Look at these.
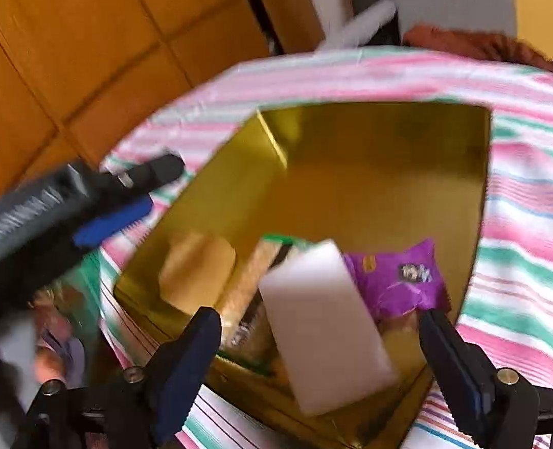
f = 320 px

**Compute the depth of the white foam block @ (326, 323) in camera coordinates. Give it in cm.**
17

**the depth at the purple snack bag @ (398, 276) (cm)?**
17

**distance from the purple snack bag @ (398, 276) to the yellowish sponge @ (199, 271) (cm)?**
16

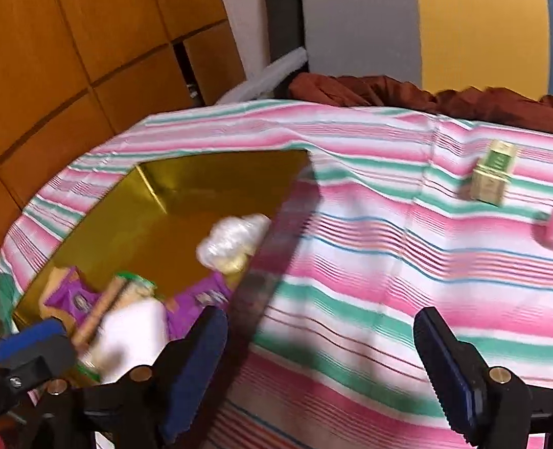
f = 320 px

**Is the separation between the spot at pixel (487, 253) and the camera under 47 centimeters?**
Yes

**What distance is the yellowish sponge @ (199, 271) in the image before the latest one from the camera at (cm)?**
26

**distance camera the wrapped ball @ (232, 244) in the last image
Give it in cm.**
24

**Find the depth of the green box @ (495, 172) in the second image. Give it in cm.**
22

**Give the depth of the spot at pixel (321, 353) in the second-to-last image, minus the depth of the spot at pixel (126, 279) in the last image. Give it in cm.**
-10

